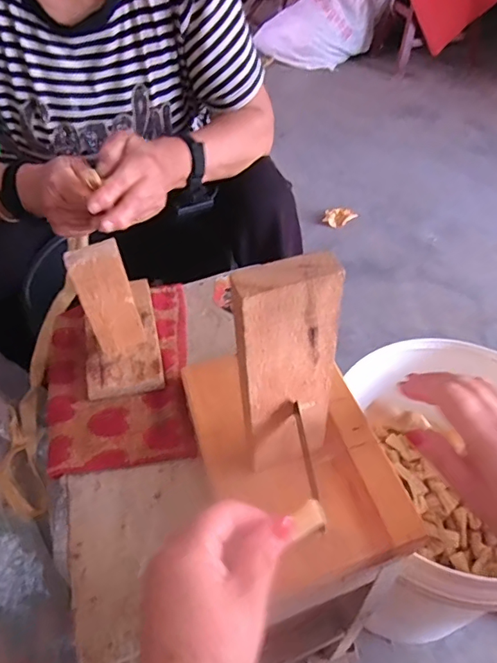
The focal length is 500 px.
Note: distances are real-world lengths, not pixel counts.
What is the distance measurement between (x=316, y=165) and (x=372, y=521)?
1228 millimetres

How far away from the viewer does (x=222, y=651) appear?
0.25 metres

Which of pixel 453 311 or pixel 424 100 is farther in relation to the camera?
pixel 424 100

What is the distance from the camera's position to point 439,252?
124.9cm

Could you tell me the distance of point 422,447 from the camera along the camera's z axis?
358 mm

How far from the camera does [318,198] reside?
139.3 cm

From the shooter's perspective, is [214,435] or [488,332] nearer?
[214,435]

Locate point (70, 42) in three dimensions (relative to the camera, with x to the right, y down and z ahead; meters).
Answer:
(-0.223, -0.361, 0.621)

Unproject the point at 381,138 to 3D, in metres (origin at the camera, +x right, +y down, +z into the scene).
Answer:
(0.435, -0.633, 1.631)

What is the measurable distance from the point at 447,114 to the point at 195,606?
1.88m

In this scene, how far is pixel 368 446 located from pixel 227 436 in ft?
0.38

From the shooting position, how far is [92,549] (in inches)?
14.88

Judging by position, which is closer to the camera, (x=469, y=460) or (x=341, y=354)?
(x=469, y=460)

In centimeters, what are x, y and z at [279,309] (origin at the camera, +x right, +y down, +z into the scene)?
(1.6, -1.1, 26.3)

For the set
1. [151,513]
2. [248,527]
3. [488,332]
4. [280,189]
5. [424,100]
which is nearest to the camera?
[248,527]

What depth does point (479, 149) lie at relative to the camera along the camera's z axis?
1541 millimetres

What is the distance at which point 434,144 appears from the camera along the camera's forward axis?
1626mm

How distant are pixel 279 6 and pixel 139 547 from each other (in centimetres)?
241.6

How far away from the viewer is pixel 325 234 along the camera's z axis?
1.30 meters

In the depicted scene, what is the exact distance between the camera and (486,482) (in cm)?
32.9

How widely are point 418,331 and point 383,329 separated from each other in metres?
0.07

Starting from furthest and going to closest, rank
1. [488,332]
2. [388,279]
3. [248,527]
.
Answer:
[388,279], [488,332], [248,527]

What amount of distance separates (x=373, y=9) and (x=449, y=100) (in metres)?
0.47
